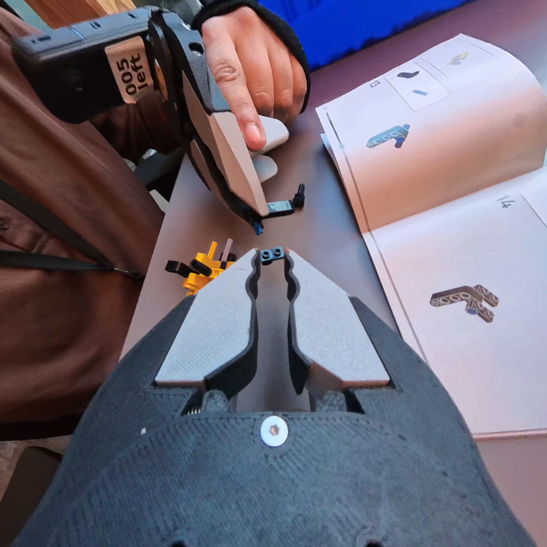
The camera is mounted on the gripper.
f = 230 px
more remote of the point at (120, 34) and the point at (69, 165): The point at (69, 165)
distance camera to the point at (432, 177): 13.8 cm
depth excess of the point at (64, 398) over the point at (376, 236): 9.9 cm
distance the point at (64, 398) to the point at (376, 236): 35.6 cm
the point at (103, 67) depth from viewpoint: 16.2 cm
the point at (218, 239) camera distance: 23.1 cm
